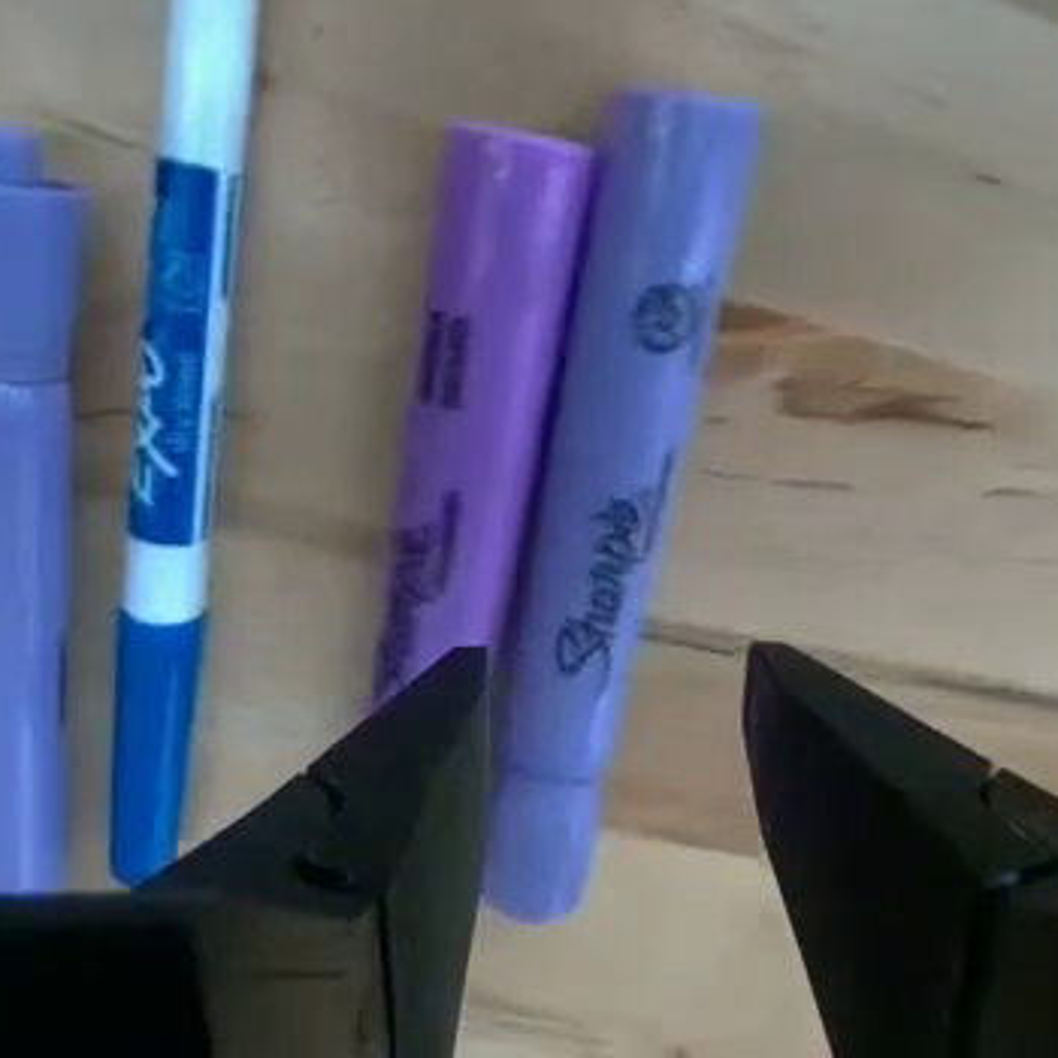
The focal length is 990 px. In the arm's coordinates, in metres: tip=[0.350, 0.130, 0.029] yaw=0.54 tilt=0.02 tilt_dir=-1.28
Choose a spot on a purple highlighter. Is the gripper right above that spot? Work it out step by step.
Purple highlighter: at (603, 467)
Going straight down, the gripper lands at: (607, 606)
Gap right in the image ~ -0.001 m
Gap up in the image ~ 0.019 m
Image right, in the arm's axes = (cos(yaw), sin(yaw)) = (cos(0.54), sin(0.54)) = (0.858, 0.514)
Image up, in the arm's axes = (-sin(yaw), cos(yaw)) = (-0.514, 0.858)
Move = gap right * image right + gap up * image up = -0.001 * (0.858, 0.514) + 0.019 * (-0.514, 0.858) = (-0.011, 0.016) m
Goal = tip + move = (0.350, 0.130) + (-0.011, 0.016) = (0.339, 0.146) m
Distance to move = sqrt((-0.011)**2 + 0.016**2) = 0.019 m
Lined up (within 0.02 m)? 0.019 < 0.02, so yes
